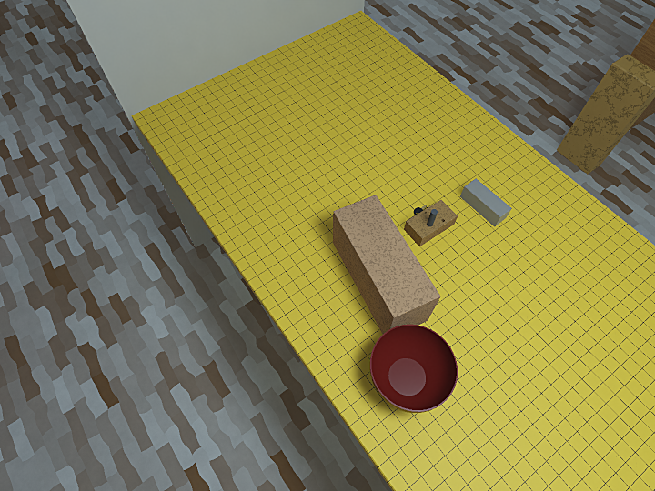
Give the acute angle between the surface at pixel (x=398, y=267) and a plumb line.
about 90 deg
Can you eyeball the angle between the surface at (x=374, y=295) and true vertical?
about 0 deg
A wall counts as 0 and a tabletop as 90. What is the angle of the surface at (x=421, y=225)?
about 89 deg
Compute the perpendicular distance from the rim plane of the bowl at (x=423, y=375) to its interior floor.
about 8.0 cm
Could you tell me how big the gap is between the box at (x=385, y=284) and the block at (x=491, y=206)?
about 23.8 cm
